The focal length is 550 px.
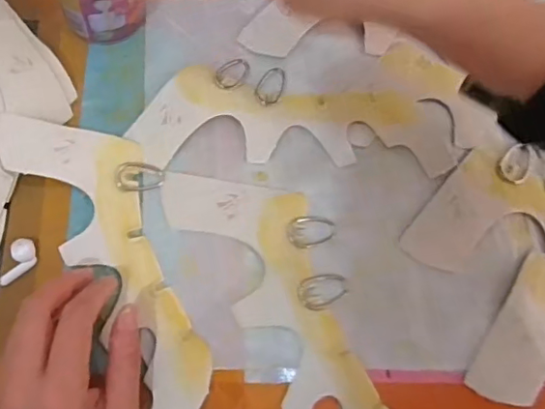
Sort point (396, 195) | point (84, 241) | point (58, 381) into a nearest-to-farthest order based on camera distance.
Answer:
1. point (58, 381)
2. point (84, 241)
3. point (396, 195)

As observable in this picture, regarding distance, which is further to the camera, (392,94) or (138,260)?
(392,94)

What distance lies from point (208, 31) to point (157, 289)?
196mm

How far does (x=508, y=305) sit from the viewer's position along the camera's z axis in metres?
0.396

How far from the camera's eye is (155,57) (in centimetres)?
40.6

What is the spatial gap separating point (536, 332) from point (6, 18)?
1.335 ft

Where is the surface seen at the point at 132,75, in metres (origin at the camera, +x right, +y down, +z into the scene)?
(-0.106, -0.097, 0.401)

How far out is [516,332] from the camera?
39.1cm

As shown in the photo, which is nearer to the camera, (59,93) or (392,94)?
(59,93)

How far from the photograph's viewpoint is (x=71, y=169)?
36.4 cm

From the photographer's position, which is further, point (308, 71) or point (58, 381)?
point (308, 71)

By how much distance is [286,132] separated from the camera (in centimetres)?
40.4

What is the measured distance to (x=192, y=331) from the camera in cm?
36.7

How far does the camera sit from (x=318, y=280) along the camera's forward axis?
0.385 meters

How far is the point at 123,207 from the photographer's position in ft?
1.228

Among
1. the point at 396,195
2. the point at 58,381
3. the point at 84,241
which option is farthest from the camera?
the point at 396,195

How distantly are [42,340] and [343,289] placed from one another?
0.191 m

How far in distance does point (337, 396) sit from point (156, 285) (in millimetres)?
128

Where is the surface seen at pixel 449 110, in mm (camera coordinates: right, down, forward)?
(125, -71, 426)

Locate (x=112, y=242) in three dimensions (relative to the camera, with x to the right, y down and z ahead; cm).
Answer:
(-10.8, 2.5, 36.6)

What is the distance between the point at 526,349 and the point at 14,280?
324 millimetres

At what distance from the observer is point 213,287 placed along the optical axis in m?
0.375

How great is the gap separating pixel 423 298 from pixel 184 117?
0.195 m
